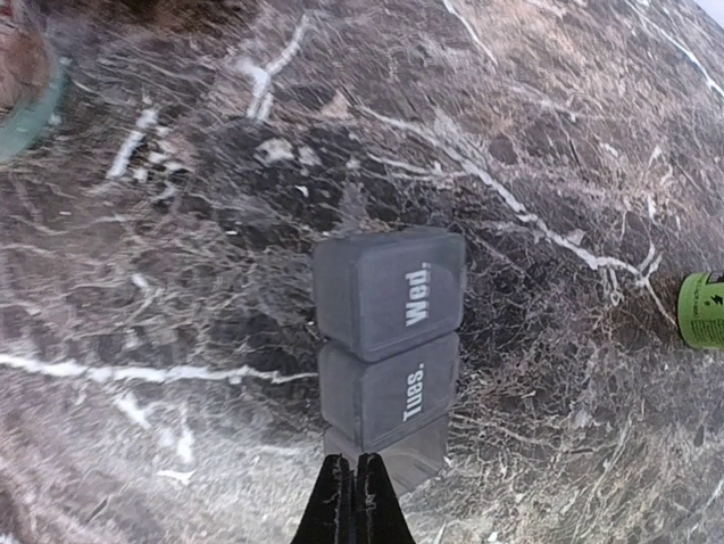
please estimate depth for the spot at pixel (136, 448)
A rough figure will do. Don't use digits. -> One hundred forty millimetres.
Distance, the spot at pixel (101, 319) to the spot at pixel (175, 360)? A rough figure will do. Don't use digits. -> Forty millimetres.
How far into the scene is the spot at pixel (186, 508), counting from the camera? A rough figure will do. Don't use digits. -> One hundred forty millimetres.
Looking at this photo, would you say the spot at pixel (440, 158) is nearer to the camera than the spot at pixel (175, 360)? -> No.
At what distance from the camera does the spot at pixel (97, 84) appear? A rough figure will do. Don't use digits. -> One hundred fifty-three millimetres.
